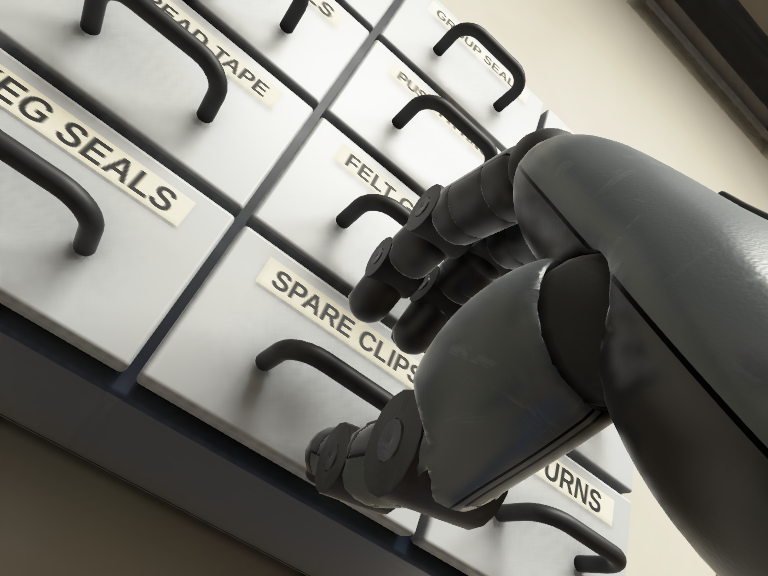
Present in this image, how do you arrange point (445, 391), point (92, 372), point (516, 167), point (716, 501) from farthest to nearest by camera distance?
point (92, 372)
point (516, 167)
point (445, 391)
point (716, 501)

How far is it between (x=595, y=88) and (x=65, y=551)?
80.0cm

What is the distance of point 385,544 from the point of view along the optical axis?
0.704ft

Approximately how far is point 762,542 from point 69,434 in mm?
269

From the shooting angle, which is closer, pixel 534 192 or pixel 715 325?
pixel 715 325

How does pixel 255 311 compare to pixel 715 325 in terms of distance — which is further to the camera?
pixel 255 311

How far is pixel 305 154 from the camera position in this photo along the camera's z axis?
0.246 metres

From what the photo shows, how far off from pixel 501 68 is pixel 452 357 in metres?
0.318

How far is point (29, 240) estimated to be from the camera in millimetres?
172

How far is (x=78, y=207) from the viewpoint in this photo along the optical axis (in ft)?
0.519

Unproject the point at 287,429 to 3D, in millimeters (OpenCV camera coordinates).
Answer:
(-34, 50, 197)

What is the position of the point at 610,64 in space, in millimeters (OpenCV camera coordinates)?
(344, -339, 847)

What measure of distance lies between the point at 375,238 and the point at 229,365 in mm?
91

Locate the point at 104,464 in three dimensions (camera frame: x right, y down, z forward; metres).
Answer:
(-0.140, 0.088, 0.279)

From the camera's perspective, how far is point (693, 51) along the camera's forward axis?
1094 mm

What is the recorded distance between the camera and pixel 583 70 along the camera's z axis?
0.787 metres

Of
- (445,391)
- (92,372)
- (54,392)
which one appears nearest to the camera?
(445,391)

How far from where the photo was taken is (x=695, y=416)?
6.1 centimetres

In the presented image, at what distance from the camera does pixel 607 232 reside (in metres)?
0.086

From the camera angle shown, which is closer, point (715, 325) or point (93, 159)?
point (715, 325)

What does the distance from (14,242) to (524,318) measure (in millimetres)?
159

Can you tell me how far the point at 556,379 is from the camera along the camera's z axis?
84 mm

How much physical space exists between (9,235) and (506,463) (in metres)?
0.160
